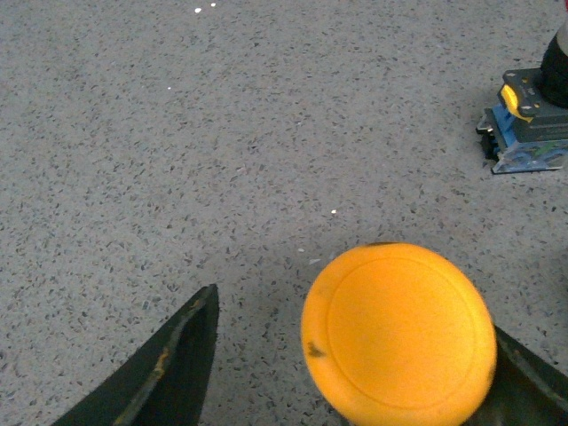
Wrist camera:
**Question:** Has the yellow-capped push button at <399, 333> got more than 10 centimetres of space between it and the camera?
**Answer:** no

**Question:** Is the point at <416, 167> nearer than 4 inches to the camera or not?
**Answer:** no

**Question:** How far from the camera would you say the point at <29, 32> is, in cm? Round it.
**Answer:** 25 centimetres or so.

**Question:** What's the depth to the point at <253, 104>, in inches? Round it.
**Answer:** Close to 8 inches.

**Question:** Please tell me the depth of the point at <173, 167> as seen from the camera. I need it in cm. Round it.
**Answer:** Approximately 18 centimetres.

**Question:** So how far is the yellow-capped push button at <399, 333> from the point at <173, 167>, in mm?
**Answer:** I'd say 149 millimetres.

